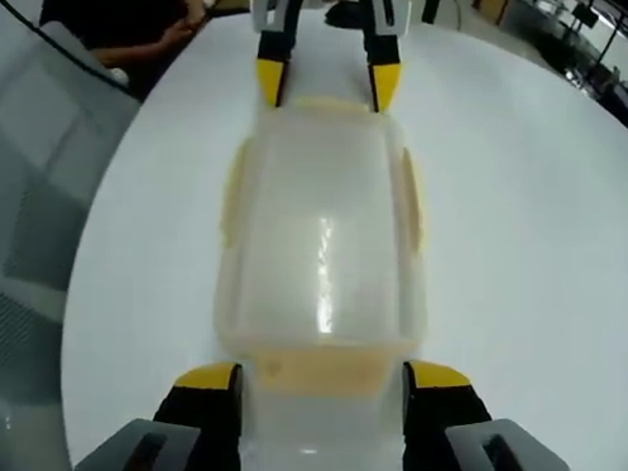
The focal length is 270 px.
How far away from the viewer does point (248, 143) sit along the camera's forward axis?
188 mm

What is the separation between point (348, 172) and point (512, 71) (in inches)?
15.48

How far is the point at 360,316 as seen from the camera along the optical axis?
13.7 centimetres

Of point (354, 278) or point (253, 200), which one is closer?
point (354, 278)

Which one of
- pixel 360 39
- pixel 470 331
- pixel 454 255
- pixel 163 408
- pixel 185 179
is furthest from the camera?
pixel 360 39

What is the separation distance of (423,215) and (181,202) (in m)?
0.163

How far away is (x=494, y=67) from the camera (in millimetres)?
278

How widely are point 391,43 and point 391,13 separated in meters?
0.024

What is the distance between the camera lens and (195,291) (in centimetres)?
14.2

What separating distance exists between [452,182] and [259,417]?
198 millimetres

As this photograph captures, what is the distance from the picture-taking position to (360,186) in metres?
0.172

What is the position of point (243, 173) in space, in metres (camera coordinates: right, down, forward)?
(-0.048, -0.042, 0.175)

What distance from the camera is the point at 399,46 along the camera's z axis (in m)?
0.272

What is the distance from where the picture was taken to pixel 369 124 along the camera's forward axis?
0.649ft

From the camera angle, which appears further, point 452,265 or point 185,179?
point 185,179

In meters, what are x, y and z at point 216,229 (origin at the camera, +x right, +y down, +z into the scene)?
(-0.060, -0.004, 0.159)

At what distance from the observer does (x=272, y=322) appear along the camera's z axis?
0.443ft

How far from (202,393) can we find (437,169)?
0.198 m

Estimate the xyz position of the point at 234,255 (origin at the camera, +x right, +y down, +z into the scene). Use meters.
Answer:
(-0.046, 0.012, 0.151)

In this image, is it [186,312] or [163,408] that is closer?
[163,408]

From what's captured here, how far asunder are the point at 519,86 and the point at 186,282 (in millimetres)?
472

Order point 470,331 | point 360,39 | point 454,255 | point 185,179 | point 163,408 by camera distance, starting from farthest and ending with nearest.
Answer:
point 360,39 → point 185,179 → point 454,255 → point 470,331 → point 163,408

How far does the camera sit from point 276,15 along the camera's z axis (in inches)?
5.42
